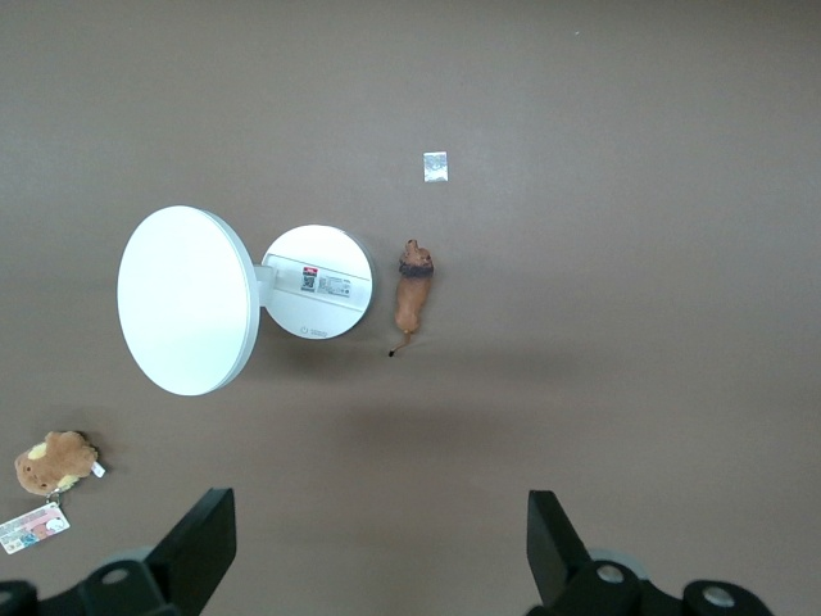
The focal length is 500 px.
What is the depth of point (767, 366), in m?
0.534
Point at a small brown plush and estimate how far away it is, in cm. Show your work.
Location: (60, 461)
Edge pixels: (40, 444), (71, 485)
Size in the image = sqrt((71 - 40)^2 + (485 - 444)^2) = 51 px
Actual size ≈ 5.6 cm
Depth = focal length * actual size / size in the image = 500 * 5.6 / 51 = 54.9 cm
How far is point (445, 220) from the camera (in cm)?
52.6
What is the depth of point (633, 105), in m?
0.504
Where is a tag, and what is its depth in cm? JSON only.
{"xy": [23, 531], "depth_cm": 58.7}
